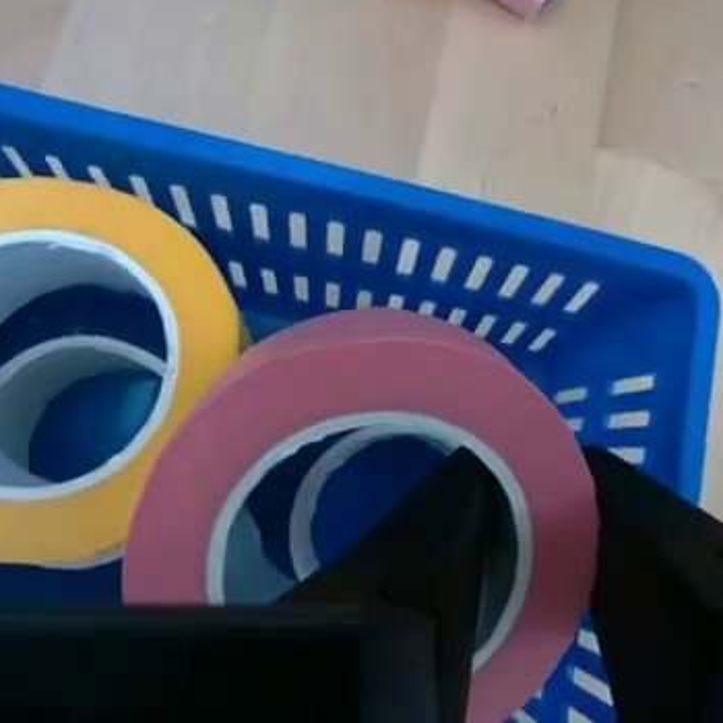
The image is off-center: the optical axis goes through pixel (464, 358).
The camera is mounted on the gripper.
Operator: How far and in which direction is the yellow tape roll from the gripper's fingertips? Give it as x, y, z in centimeters using camera axes x right, y down, z forward.
Robot: [-9.6, -1.4, 1.7]
